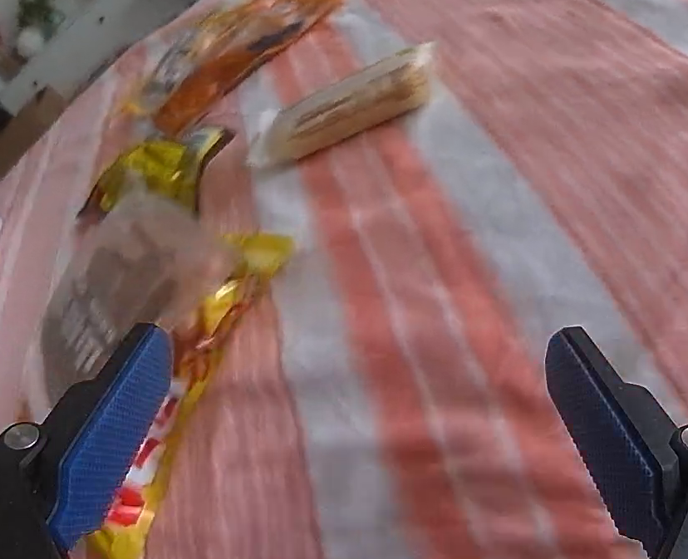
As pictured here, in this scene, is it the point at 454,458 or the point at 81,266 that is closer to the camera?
the point at 454,458

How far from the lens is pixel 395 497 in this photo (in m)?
0.14

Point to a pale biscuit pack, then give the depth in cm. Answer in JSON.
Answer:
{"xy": [353, 114], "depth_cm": 22.6}

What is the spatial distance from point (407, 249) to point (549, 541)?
0.11 m

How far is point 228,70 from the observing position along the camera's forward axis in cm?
32.8

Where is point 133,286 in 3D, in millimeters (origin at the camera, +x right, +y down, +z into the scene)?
(-84, 5, 194)

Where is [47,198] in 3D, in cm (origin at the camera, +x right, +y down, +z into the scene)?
(-29.7, -6.9, 44.8)

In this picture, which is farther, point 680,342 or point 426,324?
point 426,324

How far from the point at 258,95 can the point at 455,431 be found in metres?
0.25

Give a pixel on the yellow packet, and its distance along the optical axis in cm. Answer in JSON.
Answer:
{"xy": [203, 346], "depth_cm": 19.7}

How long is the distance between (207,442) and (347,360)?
0.07 m

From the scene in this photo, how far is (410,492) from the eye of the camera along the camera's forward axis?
0.14 m

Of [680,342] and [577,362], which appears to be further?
[680,342]

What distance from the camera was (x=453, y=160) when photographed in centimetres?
19.5

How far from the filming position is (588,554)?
10.6 centimetres

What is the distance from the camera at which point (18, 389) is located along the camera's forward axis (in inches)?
11.59

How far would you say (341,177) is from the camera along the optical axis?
22.6 centimetres

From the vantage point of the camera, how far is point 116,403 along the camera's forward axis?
0.09 metres

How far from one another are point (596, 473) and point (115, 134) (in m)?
0.46
